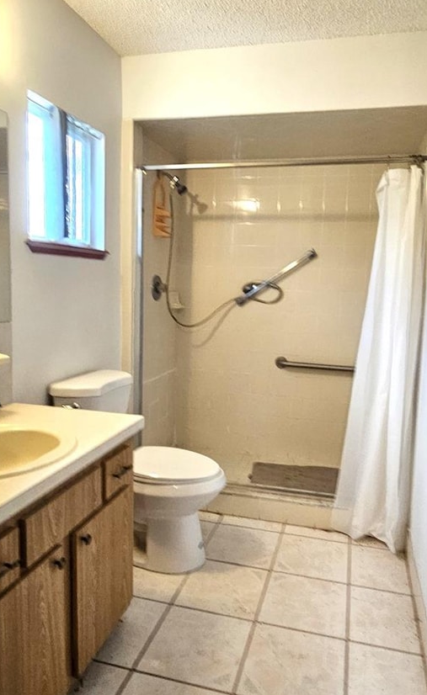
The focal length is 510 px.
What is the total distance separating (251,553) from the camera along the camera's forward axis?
7.48ft

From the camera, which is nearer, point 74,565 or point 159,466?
point 74,565

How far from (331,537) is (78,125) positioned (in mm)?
2188

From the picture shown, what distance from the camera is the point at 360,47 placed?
215cm

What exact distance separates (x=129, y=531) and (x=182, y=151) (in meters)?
2.24

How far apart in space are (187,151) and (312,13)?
1.21m

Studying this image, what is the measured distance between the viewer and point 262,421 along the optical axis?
129 inches

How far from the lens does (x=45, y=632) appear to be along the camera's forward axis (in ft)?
4.03

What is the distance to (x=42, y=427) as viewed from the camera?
4.95 ft

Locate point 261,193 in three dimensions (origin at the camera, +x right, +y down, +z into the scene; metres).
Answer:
(0.30, -0.95, 3.15)

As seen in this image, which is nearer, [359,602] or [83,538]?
[83,538]

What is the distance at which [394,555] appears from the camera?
7.49 feet

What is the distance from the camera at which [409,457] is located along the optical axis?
230 centimetres

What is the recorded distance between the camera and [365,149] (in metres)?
2.79

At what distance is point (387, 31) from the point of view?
2.09m

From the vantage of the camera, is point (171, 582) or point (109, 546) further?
point (171, 582)

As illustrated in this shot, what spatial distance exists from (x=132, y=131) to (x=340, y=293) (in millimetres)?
1491

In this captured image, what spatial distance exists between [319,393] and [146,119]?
1.83m

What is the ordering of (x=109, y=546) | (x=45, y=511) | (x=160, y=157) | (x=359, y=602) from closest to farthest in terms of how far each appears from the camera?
(x=45, y=511), (x=109, y=546), (x=359, y=602), (x=160, y=157)

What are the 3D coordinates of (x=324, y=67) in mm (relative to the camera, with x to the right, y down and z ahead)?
(475, -1189, 2190)

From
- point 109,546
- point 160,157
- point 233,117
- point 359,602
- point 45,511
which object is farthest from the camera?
point 160,157

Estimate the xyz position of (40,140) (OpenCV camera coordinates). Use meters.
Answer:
(-0.65, -0.78, 1.97)

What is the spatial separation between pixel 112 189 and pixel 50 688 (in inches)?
76.5
